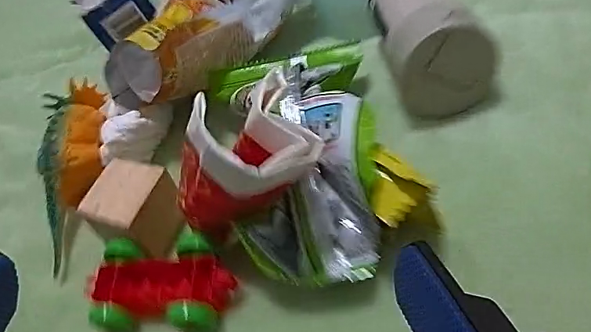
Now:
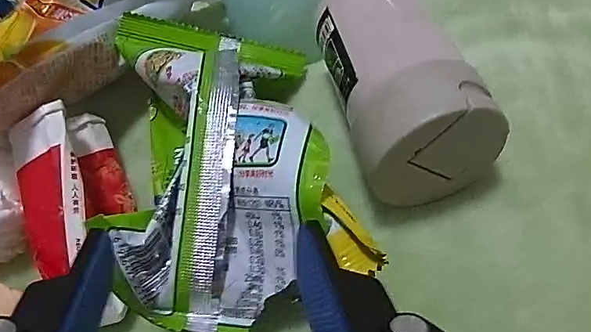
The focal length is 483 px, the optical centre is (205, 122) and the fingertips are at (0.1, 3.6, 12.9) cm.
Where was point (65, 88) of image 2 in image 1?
[219, 57]
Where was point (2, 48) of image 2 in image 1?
[173, 22]
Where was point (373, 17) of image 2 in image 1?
out of view
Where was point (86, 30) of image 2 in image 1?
[229, 14]
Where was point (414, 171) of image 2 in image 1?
[433, 82]
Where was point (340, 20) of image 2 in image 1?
out of view
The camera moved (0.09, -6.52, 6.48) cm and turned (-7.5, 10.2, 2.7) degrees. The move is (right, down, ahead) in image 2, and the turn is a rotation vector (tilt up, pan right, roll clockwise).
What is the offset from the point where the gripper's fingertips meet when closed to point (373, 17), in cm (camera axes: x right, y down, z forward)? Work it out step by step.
Same point in image 1: out of view, so can't triangulate
Depth by eye ≈ 15.2 cm
Right of the camera ≈ 5.6 cm
Down from the camera ≈ -3.5 cm
Offset = (right, down, depth) − fingertips = (5.6, -3.5, 15.2) − (0.1, 3.6, 12.9) = (5.5, -7.1, 2.3) cm
Would the fingertips close on that exact spot? no
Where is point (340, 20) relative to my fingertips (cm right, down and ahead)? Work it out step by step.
Same point in image 1: out of view, so can't triangulate
Depth by eye ≈ 16.2 cm
Right of the camera ≈ 4.7 cm
Down from the camera ≈ -3.6 cm
Offset = (right, down, depth) − fingertips = (4.7, -3.6, 16.2) − (0.1, 3.6, 12.9) = (4.6, -7.2, 3.3) cm
Would the fingertips close on that exact spot? no
